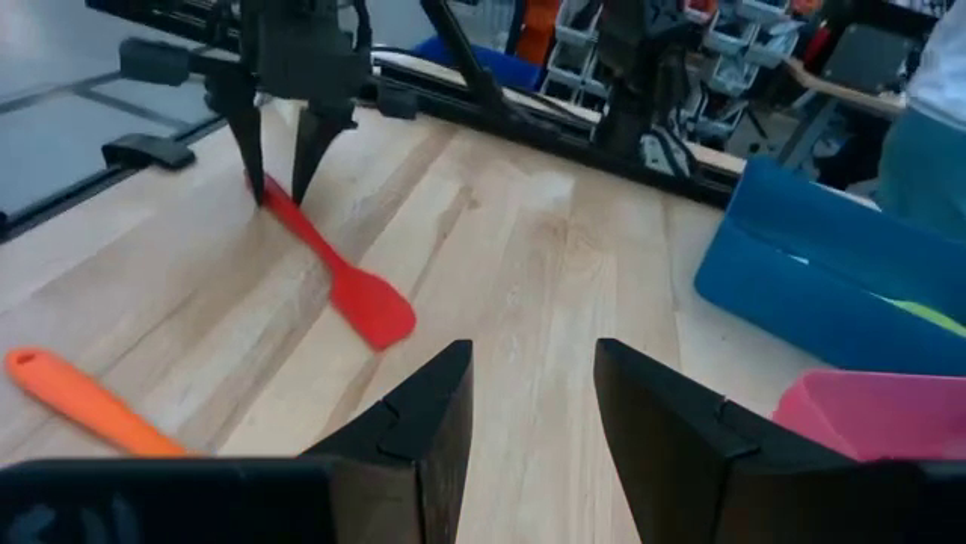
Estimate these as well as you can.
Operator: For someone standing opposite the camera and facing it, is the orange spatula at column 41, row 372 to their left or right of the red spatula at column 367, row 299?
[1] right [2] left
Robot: 1
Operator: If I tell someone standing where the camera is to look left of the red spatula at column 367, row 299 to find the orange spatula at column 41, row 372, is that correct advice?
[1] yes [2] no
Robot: 1
